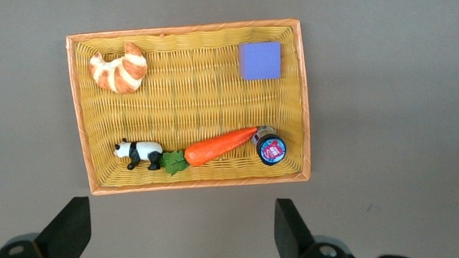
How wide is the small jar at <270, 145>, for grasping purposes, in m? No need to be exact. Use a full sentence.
The physical width of the small jar at <270, 145> comes out to 0.05 metres.
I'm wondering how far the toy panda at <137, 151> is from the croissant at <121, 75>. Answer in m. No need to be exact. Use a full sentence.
The actual distance between the croissant at <121, 75> and the toy panda at <137, 151> is close to 0.15 metres.
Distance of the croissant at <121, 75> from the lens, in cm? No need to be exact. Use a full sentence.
In this image, the depth of the croissant at <121, 75> is roughly 54 centimetres.
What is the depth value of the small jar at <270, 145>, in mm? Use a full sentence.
The small jar at <270, 145> has a depth from the camera of 523 millimetres.
